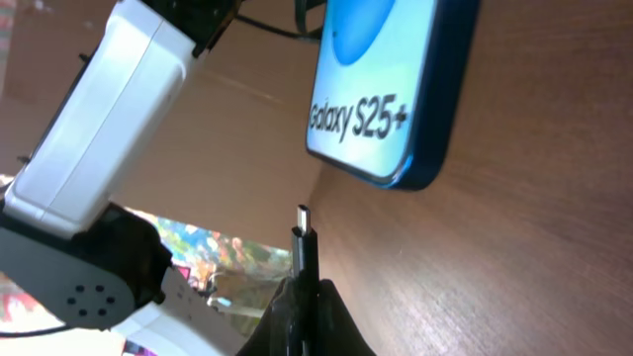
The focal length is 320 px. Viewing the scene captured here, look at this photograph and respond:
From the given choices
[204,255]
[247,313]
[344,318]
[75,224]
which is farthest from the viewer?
[204,255]

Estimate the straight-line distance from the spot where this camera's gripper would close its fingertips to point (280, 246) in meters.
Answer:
0.871

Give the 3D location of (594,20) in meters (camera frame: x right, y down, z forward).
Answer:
(0.270, -0.150, 0.306)

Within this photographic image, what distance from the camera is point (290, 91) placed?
0.840 metres

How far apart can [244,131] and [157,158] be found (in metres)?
0.226

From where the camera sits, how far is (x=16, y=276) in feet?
0.757

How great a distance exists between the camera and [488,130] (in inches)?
15.22

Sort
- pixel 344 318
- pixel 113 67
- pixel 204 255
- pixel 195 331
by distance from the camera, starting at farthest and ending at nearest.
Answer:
1. pixel 204 255
2. pixel 195 331
3. pixel 113 67
4. pixel 344 318

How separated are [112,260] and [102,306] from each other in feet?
0.121

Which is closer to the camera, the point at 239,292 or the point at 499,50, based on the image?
the point at 499,50

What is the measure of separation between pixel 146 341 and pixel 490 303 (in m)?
0.330

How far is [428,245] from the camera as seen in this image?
0.419m

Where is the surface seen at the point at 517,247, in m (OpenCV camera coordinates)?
(0.196, 0.068, 0.306)

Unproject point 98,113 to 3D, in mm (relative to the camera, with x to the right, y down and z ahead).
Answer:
(-148, -44, 219)

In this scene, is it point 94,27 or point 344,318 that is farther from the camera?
point 94,27

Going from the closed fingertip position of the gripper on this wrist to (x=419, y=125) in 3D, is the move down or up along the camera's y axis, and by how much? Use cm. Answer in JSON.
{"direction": "up", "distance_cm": 4.4}

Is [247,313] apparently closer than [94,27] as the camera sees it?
No

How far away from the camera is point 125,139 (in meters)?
0.229

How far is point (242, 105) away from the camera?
0.821 m

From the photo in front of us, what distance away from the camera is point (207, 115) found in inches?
31.74

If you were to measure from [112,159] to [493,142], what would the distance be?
38.3 centimetres

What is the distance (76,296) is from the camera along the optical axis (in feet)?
0.810

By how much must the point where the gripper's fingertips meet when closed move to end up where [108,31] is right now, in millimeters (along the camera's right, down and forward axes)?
(-133, -129, 111)

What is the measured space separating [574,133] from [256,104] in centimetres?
67.8

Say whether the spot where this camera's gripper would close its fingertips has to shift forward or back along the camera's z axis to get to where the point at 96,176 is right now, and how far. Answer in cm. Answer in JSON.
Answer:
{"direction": "forward", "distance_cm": 13.8}

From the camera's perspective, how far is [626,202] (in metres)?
0.240

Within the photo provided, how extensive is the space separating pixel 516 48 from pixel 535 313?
0.978 ft
